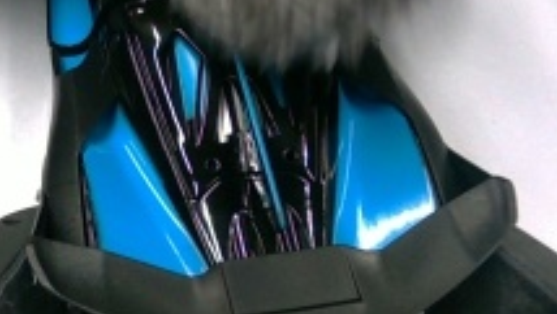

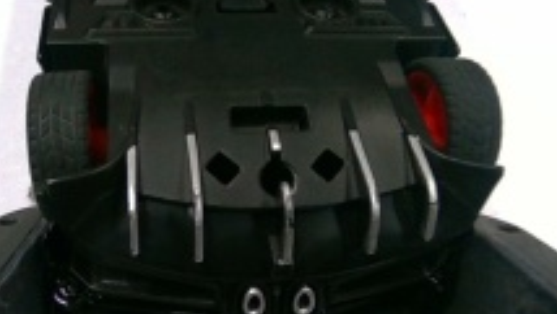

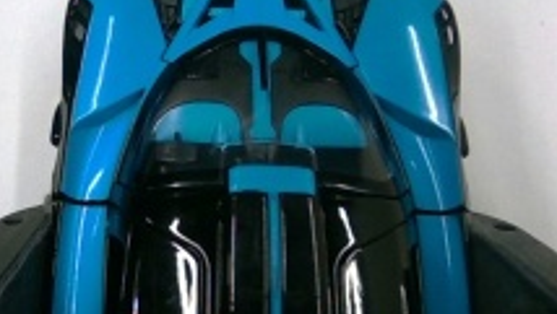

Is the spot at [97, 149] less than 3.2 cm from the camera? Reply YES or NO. NO
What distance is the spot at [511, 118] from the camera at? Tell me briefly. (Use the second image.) It's about 14.2 cm away.
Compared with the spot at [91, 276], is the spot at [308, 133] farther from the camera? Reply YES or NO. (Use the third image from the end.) YES
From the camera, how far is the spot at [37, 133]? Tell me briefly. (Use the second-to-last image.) 6.9 cm from the camera.
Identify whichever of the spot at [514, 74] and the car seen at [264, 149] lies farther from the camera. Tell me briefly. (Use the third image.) The farther one is the spot at [514, 74].
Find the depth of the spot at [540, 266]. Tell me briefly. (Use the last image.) Roughly 7.4 cm.
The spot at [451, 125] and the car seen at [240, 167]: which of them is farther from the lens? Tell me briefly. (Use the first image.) It's the spot at [451, 125].
